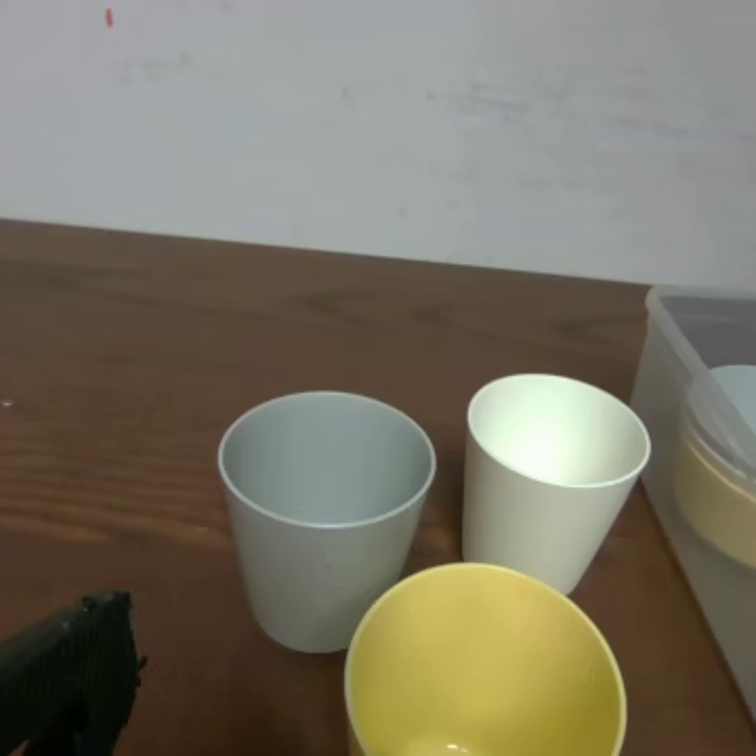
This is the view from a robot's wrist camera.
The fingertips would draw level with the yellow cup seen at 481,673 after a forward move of 90 mm.
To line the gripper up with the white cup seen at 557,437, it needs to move 51 mm right.
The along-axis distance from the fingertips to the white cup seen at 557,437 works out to 206 mm.
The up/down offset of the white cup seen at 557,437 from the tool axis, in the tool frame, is 94 mm down.
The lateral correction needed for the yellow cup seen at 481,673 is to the right.
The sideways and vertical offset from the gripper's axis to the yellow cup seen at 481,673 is 12 mm right and 115 mm down.
